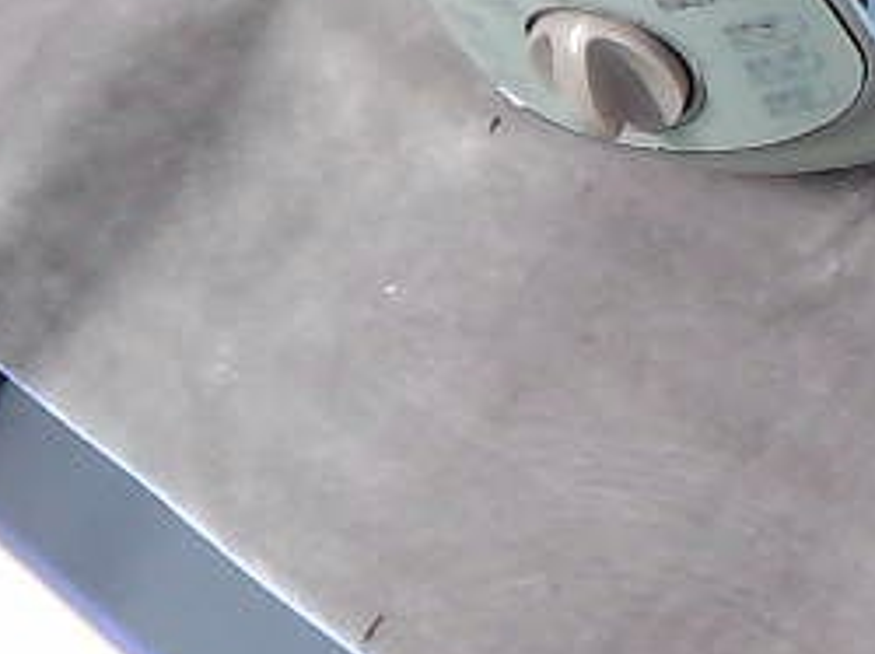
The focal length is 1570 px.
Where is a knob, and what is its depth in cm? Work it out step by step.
Pixel: (624, 85)
Edge pixels: (550, 11), (666, 127)
Apparent span = √((666 − 550)² + (127 − 11)²) = 164 px
True span ≈ 3.8 cm
Depth = focal length × true span ÷ apparent span = 1570 × 3.8 ÷ 164 = 36.4 cm
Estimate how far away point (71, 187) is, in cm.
56.2
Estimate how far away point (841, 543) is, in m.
0.39
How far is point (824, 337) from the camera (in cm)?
40.7
